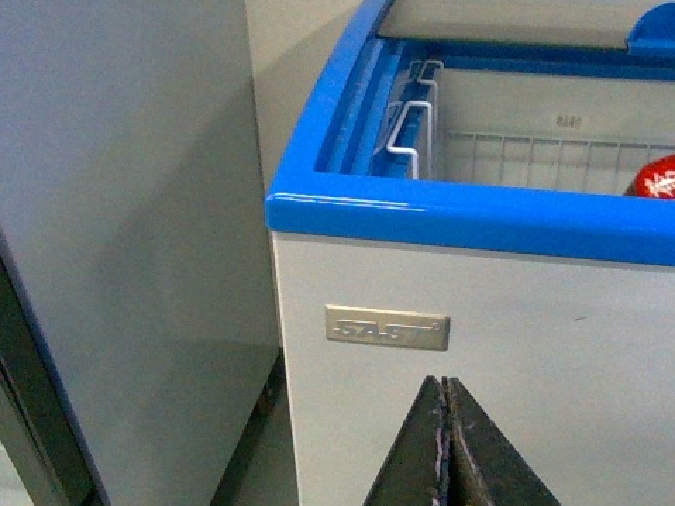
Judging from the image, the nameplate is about 0.07 metres long.
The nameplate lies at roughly 0.31 metres from the camera.
